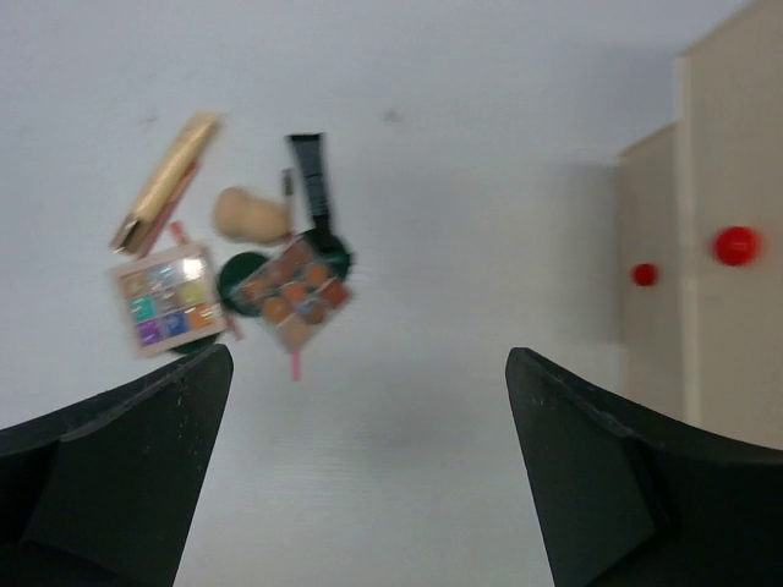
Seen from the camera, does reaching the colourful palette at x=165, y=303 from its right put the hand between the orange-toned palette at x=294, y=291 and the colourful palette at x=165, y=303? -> Yes.
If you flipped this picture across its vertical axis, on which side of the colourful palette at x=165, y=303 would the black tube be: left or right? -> Left.
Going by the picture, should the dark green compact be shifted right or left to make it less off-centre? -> Right.
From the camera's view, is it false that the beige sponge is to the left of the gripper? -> No.
